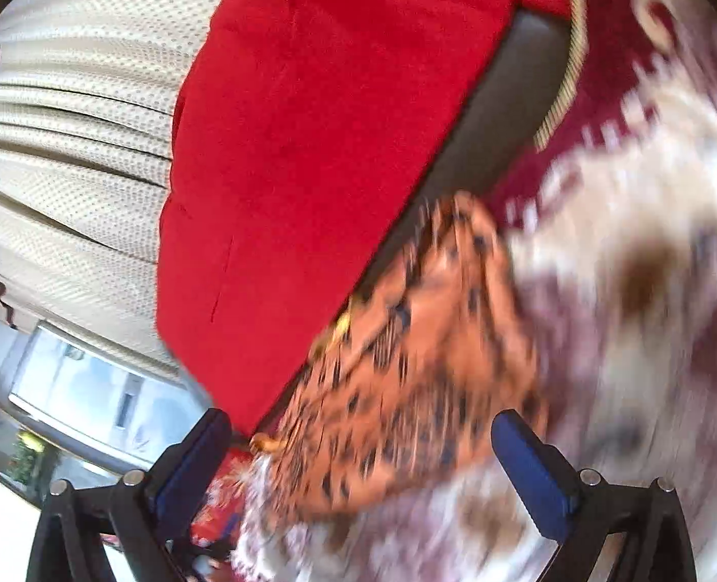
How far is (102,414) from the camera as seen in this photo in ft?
3.372

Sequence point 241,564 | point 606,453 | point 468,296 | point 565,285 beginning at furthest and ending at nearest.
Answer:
point 241,564
point 468,296
point 565,285
point 606,453

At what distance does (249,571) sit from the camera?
36.7cm

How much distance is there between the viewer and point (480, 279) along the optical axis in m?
0.268

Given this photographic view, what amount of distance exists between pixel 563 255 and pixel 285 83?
16.65 inches

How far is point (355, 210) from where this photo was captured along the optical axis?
1.438ft

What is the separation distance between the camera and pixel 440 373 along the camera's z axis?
0.861 feet

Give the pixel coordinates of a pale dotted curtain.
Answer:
(73, 152)

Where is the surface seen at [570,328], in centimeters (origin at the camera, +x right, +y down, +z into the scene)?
(14.7, 2.3, 18.0)

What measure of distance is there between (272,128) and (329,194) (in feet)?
0.482

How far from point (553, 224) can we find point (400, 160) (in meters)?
0.212

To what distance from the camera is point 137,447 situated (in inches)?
41.51

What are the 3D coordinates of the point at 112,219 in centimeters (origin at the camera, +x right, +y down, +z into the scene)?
(-87.2, -27.6, 84.6)

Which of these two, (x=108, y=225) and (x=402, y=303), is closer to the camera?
(x=402, y=303)

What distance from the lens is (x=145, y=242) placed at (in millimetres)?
927

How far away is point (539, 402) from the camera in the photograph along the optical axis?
0.569 feet

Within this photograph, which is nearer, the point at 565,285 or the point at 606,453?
the point at 606,453

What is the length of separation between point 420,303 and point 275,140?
33.5 centimetres
